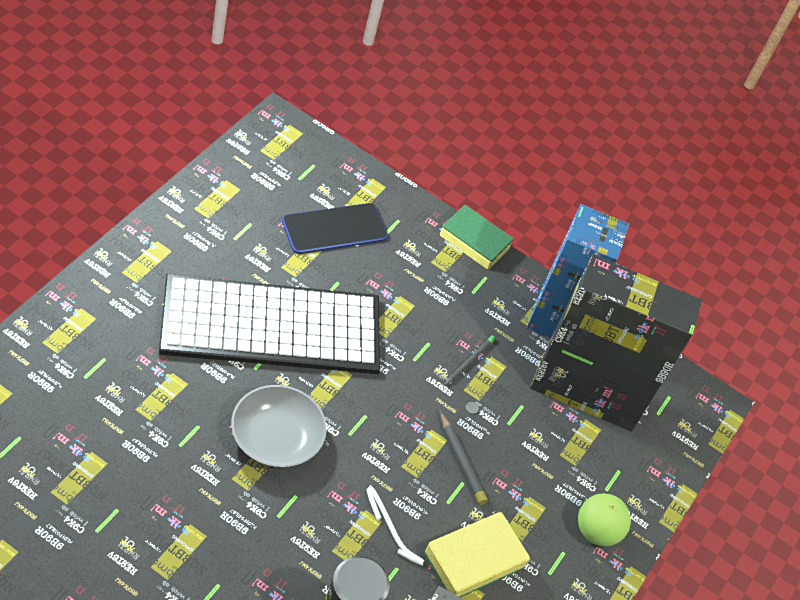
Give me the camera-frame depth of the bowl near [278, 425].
6.0 feet.
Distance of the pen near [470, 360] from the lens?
6.4 feet.
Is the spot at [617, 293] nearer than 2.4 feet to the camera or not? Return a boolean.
False
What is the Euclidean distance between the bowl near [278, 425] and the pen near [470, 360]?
1.0 feet.
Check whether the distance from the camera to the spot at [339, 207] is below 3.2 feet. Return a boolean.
False
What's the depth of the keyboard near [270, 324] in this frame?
6.3 feet.
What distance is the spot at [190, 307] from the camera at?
6.3 feet.
